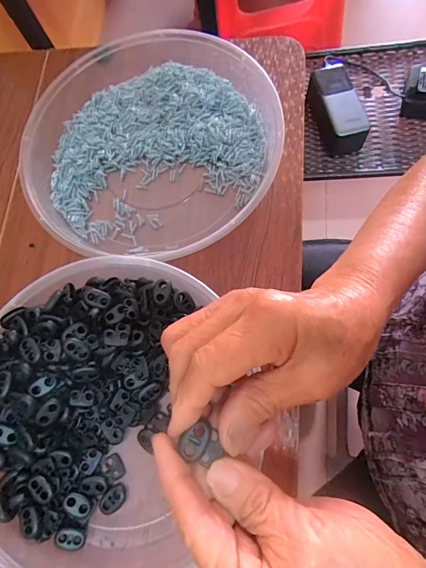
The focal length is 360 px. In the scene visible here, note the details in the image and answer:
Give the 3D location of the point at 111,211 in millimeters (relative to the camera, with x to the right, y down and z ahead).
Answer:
(-96, -68, 339)

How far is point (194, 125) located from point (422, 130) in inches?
16.81

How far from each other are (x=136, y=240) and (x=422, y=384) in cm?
26.9

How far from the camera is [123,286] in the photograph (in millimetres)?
292

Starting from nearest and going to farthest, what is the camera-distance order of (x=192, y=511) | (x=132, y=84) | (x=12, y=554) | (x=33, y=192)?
1. (x=192, y=511)
2. (x=12, y=554)
3. (x=33, y=192)
4. (x=132, y=84)

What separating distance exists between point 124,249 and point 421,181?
245mm

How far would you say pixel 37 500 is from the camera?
25.4 cm

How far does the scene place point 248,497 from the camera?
17.0 cm

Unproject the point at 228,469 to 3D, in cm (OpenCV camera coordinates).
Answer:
(0.7, 9.2, 17.6)

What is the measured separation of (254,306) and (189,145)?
22.9cm

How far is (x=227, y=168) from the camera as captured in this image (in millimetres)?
336

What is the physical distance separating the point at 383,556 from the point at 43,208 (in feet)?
1.080

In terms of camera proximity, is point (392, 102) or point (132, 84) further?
point (392, 102)

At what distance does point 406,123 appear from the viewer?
0.576m

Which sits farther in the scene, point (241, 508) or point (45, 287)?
point (45, 287)

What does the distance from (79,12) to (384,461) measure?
124.4cm

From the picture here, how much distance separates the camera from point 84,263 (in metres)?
0.289

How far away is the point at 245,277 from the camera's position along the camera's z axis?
31.5 cm

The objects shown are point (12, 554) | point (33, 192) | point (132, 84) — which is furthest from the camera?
point (132, 84)

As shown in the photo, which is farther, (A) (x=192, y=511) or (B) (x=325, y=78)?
(B) (x=325, y=78)

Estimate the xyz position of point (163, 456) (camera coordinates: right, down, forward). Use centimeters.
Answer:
(-2.4, 8.4, 17.5)

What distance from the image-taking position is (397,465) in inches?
12.01

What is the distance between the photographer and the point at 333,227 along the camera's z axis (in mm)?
907
